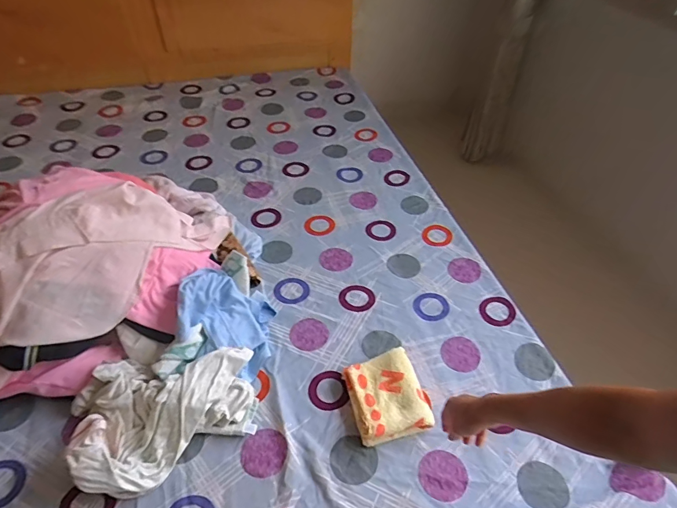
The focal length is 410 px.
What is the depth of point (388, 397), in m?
0.878
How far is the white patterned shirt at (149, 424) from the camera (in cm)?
85.5
